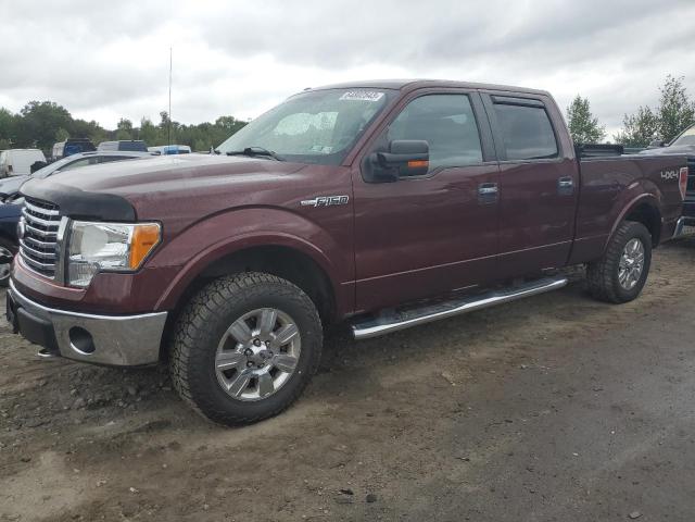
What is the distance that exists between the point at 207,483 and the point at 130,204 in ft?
4.43

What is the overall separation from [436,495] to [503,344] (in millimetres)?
2198

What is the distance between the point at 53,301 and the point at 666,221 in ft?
18.4

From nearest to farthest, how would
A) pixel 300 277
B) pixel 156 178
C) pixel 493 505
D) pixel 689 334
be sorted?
pixel 493 505
pixel 156 178
pixel 300 277
pixel 689 334

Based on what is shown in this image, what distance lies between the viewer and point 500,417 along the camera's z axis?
132 inches

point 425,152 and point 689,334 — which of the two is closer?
point 425,152

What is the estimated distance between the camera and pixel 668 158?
5.90 meters

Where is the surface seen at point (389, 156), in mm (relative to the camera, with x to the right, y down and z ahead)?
(247, -618, 3465)

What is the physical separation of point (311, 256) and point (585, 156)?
3.25m

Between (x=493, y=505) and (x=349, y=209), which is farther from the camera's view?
(x=349, y=209)

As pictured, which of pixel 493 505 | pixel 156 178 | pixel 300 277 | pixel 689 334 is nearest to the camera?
pixel 493 505

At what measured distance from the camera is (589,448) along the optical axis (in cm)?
300

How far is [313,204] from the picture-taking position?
333 cm

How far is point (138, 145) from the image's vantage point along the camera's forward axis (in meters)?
17.5

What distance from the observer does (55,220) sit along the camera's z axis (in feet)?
9.72

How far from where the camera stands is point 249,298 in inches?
121

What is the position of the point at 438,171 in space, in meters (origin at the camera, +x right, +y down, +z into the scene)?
(0.60, -0.60, 3.91)

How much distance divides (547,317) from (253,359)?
10.5 ft

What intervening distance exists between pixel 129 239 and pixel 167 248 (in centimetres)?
18

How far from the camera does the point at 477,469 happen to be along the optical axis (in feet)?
9.25

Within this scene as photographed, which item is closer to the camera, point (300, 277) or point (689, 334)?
point (300, 277)

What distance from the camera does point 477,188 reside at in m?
4.11

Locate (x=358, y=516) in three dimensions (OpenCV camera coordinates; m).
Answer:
(0.05, 1.07, 2.47)
